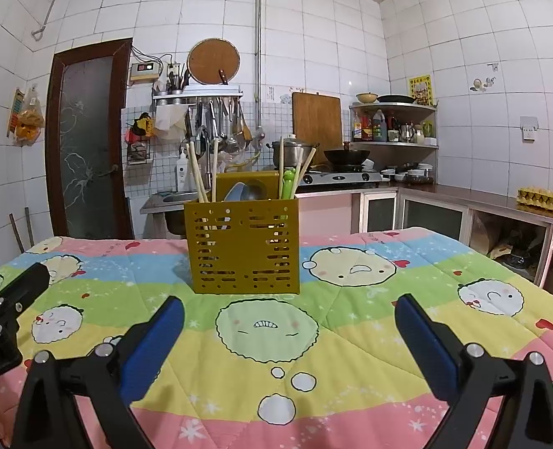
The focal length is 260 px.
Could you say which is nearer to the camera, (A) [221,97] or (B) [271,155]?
(A) [221,97]

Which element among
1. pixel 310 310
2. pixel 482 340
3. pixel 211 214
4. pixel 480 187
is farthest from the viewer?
pixel 480 187

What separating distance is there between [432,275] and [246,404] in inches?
12.40

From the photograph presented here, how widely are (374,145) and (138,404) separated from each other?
6.971 ft

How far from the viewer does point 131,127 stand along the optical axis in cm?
131.4

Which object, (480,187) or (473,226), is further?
(480,187)

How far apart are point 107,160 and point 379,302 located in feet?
5.769

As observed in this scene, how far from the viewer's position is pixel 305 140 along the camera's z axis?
1.850 m

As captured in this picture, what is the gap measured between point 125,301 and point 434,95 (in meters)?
2.349

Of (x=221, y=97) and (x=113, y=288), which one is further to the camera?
(x=221, y=97)

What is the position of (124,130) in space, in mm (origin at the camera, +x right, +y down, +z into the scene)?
(-1007, -608, 1395)

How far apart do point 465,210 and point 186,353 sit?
142.2 centimetres

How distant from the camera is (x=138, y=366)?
68 mm

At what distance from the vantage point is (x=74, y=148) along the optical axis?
4.239ft

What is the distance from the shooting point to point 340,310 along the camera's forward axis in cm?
29.2

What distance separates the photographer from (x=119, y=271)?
397 mm

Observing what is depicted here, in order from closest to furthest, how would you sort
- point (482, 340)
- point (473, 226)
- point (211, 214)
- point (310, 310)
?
point (482, 340), point (310, 310), point (211, 214), point (473, 226)

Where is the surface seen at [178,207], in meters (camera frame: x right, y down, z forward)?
(-0.437, -0.075, 1.094)

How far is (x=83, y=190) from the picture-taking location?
1386 millimetres

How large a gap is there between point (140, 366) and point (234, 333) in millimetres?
199

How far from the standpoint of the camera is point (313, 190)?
53.36 inches

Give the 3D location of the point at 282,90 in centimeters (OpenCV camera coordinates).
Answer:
(4.0, -99.4, 172.8)

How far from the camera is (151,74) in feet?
4.368
